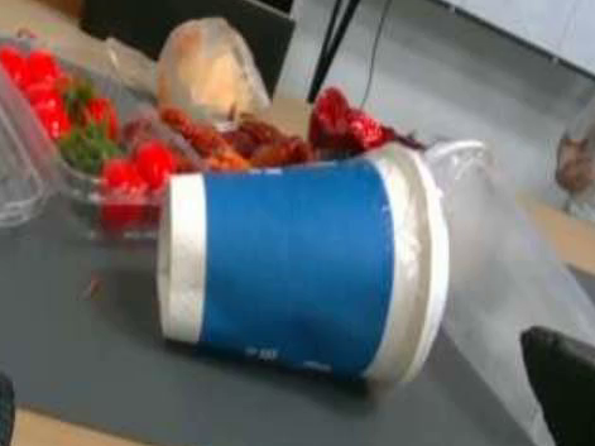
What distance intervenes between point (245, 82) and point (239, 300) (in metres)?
0.282

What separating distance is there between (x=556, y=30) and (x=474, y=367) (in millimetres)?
2727

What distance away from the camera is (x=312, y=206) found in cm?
26.0

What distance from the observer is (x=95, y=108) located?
0.374m

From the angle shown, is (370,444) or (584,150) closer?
(370,444)

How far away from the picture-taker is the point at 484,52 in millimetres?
3109

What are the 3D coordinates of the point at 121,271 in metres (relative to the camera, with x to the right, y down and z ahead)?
(-0.084, 0.017, 0.288)

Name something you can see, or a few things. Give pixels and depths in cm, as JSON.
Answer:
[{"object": "blue cup", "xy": [301, 267], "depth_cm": 25.3}]

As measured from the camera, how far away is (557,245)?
2.340ft

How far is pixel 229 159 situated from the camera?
15.14 inches

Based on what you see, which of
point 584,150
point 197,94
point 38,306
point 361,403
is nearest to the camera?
point 38,306

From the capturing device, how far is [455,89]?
10.291ft

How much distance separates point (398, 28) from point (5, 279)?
2886 mm

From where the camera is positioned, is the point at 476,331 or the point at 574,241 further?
the point at 574,241

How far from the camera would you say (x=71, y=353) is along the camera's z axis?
0.226 metres

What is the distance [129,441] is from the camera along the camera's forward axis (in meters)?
0.204

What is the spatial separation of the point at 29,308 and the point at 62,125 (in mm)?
128

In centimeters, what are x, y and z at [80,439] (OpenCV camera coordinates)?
(-7.2, 5.4, 19.5)
